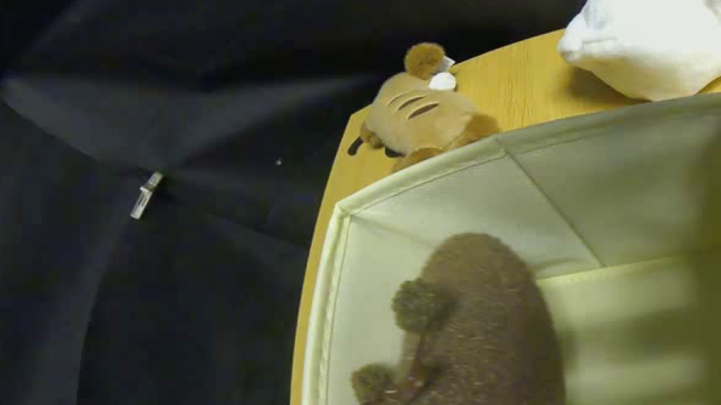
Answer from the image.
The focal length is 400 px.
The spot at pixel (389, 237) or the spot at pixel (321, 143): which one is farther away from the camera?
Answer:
The farther one is the spot at pixel (321, 143).
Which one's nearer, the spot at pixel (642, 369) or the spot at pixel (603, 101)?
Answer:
That would be the spot at pixel (642, 369).
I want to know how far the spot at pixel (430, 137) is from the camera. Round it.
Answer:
I'd say 41 centimetres.
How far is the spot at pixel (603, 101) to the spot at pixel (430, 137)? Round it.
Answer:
Around 18 centimetres, point to point.
